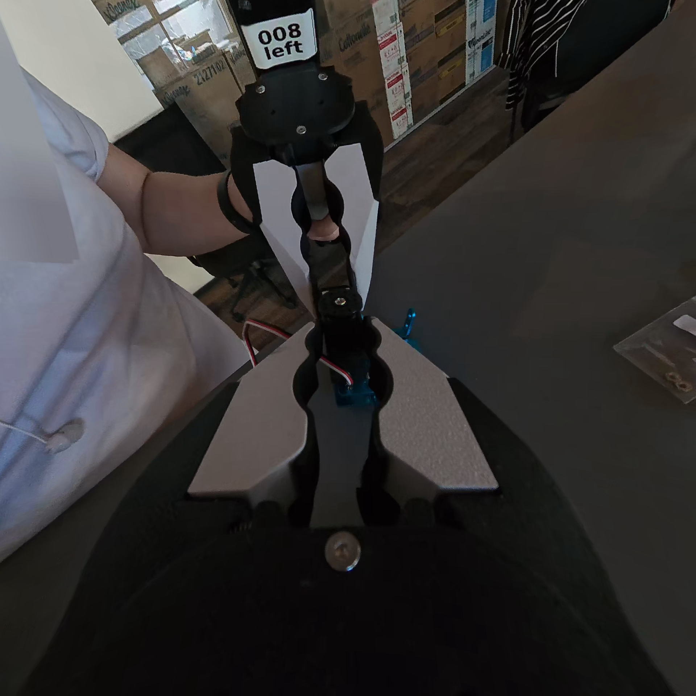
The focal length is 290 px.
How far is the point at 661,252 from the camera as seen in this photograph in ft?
0.628

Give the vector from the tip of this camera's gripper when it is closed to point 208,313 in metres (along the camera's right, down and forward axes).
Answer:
(-0.138, -0.021, 0.139)

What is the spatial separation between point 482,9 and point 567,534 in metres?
3.906

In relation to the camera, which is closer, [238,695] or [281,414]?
[238,695]

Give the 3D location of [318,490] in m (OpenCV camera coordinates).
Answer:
(-0.018, 0.085, 0.174)

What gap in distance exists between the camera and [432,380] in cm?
9.4

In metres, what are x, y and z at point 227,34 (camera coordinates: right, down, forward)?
(-0.675, -1.753, 1.631)

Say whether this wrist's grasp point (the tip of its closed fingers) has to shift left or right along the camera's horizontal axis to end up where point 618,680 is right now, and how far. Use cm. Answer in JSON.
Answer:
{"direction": "right", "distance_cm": 3.7}

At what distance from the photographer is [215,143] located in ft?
6.124

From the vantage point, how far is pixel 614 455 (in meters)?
0.142

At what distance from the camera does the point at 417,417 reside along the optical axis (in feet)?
0.267

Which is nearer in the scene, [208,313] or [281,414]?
[281,414]

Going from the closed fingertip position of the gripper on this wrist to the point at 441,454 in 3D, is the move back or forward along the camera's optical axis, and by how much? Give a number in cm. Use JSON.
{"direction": "back", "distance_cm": 8.2}

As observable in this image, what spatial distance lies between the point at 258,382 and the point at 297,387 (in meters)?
0.013

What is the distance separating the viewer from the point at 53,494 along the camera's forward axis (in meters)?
0.206

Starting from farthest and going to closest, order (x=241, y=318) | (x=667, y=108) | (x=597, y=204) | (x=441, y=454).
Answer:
(x=241, y=318)
(x=667, y=108)
(x=597, y=204)
(x=441, y=454)

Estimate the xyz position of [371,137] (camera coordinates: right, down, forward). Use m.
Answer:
(0.014, -0.128, 0.179)

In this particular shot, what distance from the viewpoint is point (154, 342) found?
0.766 feet

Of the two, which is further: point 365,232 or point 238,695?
point 365,232

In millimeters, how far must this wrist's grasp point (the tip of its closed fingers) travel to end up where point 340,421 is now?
74

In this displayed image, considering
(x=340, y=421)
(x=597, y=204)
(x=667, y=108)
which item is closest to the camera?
(x=340, y=421)

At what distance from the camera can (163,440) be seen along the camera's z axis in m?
0.228

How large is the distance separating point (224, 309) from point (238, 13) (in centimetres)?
209.4

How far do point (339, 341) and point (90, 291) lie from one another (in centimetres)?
19.6

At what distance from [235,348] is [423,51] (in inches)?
127.05

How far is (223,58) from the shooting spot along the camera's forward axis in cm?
167.3

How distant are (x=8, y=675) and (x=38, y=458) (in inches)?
4.65
